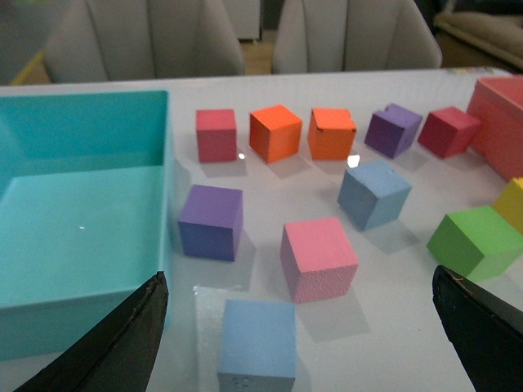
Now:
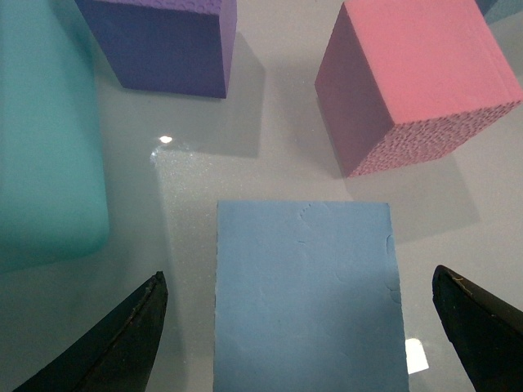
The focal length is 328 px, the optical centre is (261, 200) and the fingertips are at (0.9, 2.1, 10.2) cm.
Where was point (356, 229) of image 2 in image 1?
[280, 313]
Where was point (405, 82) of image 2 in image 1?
[306, 255]
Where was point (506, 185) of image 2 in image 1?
[384, 311]
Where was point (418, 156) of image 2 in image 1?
[328, 292]
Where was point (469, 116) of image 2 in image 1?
[335, 270]
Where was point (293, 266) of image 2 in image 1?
[253, 324]
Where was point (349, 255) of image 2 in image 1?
[276, 322]
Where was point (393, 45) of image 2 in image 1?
[302, 240]
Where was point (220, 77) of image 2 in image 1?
[232, 252]
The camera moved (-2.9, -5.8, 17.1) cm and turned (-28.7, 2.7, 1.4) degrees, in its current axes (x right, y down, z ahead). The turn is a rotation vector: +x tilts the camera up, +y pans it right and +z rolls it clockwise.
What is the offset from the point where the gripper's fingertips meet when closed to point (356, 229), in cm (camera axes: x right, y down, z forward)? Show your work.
Same point in image 1: (280, 313)
Lens distortion: small
Without the rotation = (280, 313) rotated by (28.7, -2.7, -1.4) degrees = (264, 144)
Shift in x = 264 - 356 = -92 px
Pixels from centre = 264 - 261 = 3 px
Depth = (focal length * move right - pixels from centre * move ahead) / shift = (328 * (-2.9) - 3 * 17.1) / (-92) = (-951.2 - 51.3) / (-92) = -1002.5 / (-92) = 10.9 cm
Right of the camera = (x - centre x) * depth / focal length = (356 - 261) * 10.9 / 328 = 3.2 cm
Down from the camera = (y - centre y) * depth / focal length = (229 - 200) * 10.9 / 328 = 1.0 cm
Offset = (right, down, depth) - fingertips = (3.2, 1.0, 10.9) - (0.9, 2.1, 10.2) = (2.3, -1.1, 0.7) cm
Between the fingers? maybe
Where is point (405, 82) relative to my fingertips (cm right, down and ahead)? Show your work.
Same point in image 1: (306, 255)
Lens distortion: small
Without the rotation = (306, 255) rotated by (28.7, -2.7, -1.4) degrees = (291, 85)
Shift in x = 291 - 405 = -114 px
Pixels from centre = 291 - 261 = 30 px
Depth = (focal length * move right - pixels from centre * move ahead) / shift = (328 * (-2.9) - 30 * 17.1) / (-114) = (-951.2 - 513) / (-114) = -1464.2 / (-114) = 12.8 cm
Right of the camera = (x - centre x) * depth / focal length = (405 - 261) * 12.8 / 328 = 5.6 cm
Down from the camera = (y - centre y) * depth / focal length = (82 - 200) * 12.8 / 328 = -4.6 cm
Offset = (right, down, depth) - fingertips = (5.6, -4.6, 12.8) - (0.9, 2.1, 10.2) = (4.7, -6.7, 2.6) cm
Between the fingers? no
